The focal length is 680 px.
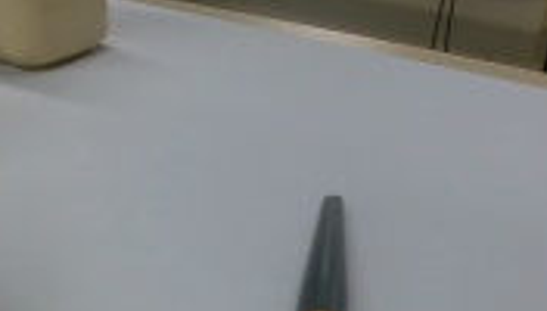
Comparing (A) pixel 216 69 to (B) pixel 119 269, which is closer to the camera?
(B) pixel 119 269

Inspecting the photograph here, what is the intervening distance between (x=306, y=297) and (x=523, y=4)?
54.41 inches

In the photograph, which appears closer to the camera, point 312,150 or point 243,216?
point 243,216

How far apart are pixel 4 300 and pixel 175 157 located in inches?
4.96

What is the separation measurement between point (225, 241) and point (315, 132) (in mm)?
118

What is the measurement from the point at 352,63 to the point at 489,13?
111.5 cm

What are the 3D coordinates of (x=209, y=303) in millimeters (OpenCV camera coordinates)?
(-22, 52, 233)

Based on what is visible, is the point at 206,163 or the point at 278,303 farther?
the point at 206,163

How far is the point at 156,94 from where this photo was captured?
0.41 metres

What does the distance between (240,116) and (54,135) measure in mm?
102

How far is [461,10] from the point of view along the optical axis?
4.945 feet

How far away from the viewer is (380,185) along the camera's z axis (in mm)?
319

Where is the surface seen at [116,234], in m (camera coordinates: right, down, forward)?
(-0.064, 0.032, 0.270)

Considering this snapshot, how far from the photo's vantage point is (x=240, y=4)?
1.72 metres

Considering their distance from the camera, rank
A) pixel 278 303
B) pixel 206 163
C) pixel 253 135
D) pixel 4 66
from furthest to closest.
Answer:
pixel 4 66 > pixel 253 135 > pixel 206 163 > pixel 278 303

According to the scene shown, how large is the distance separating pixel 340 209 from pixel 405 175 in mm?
63

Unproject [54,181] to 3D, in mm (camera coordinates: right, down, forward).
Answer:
(-100, 12, 307)

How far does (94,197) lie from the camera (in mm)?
297

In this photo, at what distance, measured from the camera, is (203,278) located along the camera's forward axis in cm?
24.7

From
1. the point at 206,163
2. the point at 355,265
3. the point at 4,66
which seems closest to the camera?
the point at 355,265

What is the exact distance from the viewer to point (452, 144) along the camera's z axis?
36.4cm

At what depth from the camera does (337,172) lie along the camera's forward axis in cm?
32.8

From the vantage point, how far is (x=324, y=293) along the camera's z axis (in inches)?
8.57
